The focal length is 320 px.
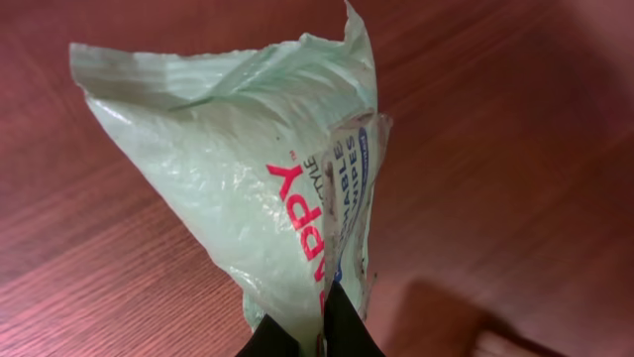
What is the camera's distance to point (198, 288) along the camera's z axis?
178mm

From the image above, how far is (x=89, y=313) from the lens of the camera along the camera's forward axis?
0.167m

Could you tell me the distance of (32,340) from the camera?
0.527 feet

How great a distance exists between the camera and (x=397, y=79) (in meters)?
0.216

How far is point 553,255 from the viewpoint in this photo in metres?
0.222

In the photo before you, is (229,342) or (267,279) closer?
(267,279)

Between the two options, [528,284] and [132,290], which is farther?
[528,284]

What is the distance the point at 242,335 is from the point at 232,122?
15.0 centimetres

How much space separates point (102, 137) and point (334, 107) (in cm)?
15.0

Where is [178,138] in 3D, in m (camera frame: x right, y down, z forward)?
(-0.028, -0.008, 0.065)

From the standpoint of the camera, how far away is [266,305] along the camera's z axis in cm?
7.0

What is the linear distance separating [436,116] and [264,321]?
192 mm

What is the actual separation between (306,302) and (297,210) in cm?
2.0

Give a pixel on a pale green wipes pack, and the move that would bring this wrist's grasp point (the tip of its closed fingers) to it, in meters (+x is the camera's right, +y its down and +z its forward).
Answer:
(267, 170), offset (-0.010, -0.036, -0.025)

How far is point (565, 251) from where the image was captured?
0.737 feet

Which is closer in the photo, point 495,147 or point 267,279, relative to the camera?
point 267,279

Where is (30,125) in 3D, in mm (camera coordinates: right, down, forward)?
(-153, -28, 172)

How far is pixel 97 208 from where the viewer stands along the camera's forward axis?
0.173 meters
